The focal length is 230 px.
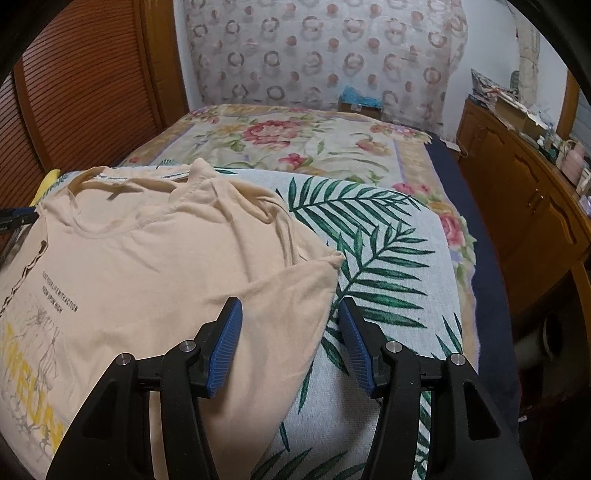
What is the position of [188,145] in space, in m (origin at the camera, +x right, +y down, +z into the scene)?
(-0.447, -0.441, 0.865)

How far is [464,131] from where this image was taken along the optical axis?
1.283 metres

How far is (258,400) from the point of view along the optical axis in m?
0.089

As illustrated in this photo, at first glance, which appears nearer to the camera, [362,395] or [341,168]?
[362,395]

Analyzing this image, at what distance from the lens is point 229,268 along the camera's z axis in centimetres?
13.9

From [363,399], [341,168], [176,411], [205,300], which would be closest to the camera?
[176,411]

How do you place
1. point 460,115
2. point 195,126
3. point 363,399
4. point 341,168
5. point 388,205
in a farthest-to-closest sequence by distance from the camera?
point 460,115
point 195,126
point 341,168
point 388,205
point 363,399

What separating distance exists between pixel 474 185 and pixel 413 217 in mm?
1655

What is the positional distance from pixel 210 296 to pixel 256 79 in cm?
203.9

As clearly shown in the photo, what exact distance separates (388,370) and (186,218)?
0.170 metres

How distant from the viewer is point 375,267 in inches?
5.59

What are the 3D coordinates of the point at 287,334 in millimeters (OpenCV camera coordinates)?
(-1, 46, 111)

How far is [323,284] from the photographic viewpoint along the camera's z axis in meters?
0.126

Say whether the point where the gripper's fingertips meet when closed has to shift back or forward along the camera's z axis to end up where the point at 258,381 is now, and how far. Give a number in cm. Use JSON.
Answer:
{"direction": "back", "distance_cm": 3.4}

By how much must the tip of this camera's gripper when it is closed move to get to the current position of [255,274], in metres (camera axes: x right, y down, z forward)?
(-0.022, -0.019, 0.006)

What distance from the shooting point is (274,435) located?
8.1cm

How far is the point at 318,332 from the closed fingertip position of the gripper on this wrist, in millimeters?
24

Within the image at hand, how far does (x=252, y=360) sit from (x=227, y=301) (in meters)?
0.034

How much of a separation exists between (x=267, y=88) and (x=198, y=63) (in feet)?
2.457

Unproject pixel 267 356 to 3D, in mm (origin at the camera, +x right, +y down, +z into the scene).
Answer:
(-11, 56, 104)

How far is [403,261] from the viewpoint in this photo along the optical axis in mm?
144

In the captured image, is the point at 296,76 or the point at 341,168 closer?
the point at 341,168

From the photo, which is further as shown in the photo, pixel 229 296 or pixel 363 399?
pixel 229 296

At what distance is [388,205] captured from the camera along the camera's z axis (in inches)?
7.03

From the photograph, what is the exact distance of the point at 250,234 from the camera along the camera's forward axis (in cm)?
15.4

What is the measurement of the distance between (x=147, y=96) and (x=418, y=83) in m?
1.846

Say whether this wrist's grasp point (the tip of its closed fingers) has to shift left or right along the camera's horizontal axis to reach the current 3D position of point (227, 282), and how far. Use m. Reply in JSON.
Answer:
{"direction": "left", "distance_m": 0.039}
